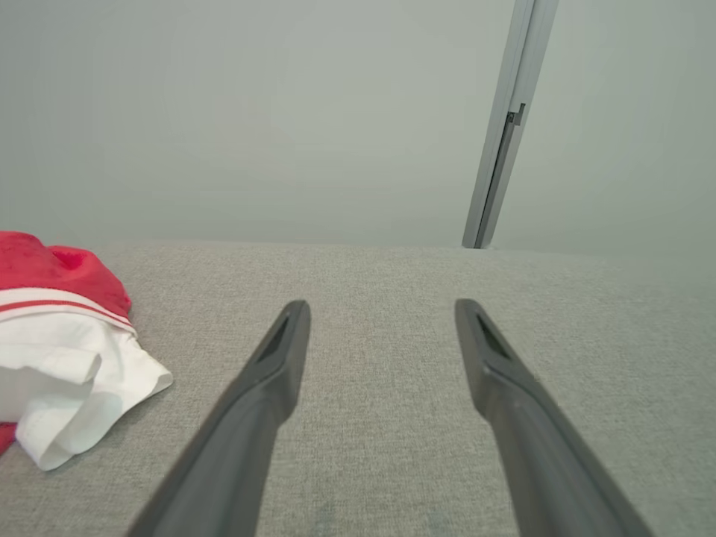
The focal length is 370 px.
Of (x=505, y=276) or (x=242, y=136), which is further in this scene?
(x=242, y=136)

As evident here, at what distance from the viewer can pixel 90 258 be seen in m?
0.257

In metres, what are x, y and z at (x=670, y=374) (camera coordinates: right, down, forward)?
(0.211, 0.072, 0.229)

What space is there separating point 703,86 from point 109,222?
3.431 ft

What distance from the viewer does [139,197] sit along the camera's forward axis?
24.15 inches

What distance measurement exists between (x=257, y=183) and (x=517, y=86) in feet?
1.487

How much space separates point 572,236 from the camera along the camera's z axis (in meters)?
0.714

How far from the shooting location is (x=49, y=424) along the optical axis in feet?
0.534

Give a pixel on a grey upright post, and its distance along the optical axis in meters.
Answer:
[503,149], 0.624 meters

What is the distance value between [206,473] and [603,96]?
75.4cm

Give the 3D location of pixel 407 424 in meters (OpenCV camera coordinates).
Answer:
(0.026, 0.082, 0.193)

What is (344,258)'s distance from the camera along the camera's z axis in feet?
1.192

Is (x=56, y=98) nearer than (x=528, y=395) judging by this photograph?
No

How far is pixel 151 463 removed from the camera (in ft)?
0.571

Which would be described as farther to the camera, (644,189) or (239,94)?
(644,189)

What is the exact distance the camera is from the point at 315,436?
18.8 cm

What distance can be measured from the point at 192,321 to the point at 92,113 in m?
0.466

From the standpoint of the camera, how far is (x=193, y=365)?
228mm
